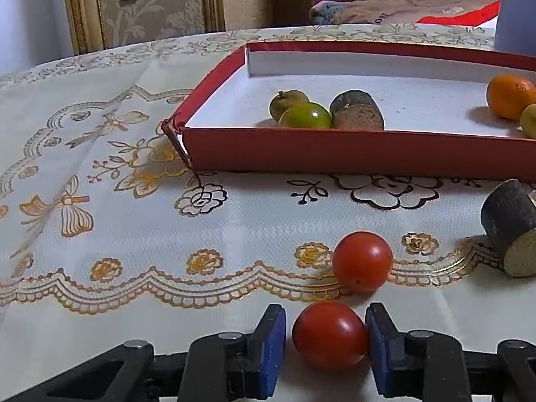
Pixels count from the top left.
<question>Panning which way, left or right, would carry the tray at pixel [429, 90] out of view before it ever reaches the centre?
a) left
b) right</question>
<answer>a</answer>
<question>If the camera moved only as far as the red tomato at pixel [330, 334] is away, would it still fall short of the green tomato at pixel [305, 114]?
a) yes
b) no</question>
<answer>a</answer>
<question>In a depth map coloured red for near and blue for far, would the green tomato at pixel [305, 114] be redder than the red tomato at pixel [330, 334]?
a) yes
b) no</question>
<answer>b</answer>
